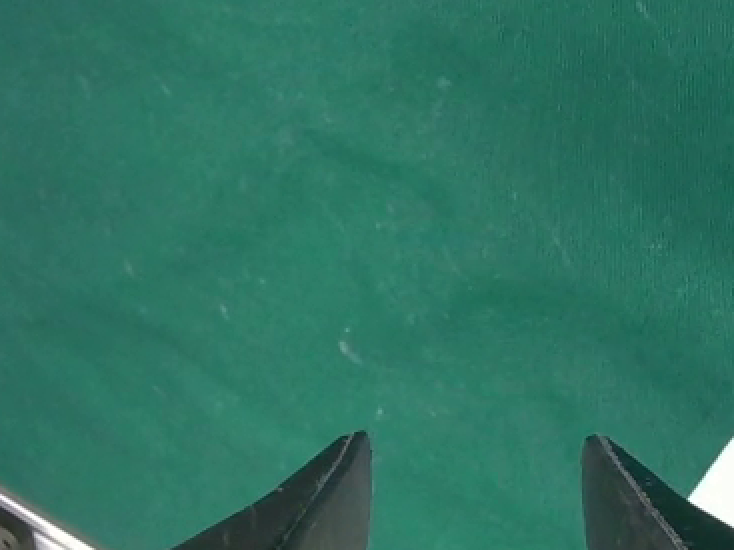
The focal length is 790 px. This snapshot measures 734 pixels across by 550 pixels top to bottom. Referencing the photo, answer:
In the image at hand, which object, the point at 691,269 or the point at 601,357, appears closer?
the point at 691,269

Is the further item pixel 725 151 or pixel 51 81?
pixel 51 81

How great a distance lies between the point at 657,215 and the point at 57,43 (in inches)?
7.37

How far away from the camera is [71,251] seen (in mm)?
308

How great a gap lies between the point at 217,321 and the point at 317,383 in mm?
42

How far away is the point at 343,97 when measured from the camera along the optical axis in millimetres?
213

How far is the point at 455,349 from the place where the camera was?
0.763 feet

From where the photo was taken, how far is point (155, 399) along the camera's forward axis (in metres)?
0.33

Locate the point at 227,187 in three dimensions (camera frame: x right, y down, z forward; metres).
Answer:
(-0.041, -0.026, 0.250)

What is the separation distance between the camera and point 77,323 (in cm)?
33.0

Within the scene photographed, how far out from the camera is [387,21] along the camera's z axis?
196 mm

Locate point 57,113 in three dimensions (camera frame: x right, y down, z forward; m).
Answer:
(-0.098, -0.051, 0.275)

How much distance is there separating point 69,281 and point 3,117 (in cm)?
6.3

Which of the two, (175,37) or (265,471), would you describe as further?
(265,471)

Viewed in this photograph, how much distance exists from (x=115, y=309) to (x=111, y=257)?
2.4 centimetres

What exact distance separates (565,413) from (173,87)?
0.15 m

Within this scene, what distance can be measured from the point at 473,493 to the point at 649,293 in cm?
10.4

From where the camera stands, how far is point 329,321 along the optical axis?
0.26 m

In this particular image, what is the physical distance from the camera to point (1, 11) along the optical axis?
0.27m

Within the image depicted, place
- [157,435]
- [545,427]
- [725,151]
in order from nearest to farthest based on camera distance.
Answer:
1. [725,151]
2. [545,427]
3. [157,435]

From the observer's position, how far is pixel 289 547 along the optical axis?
3.52 inches

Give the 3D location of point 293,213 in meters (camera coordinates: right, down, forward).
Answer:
(-0.021, -0.018, 0.241)

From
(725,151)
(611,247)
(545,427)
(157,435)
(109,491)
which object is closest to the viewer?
(725,151)
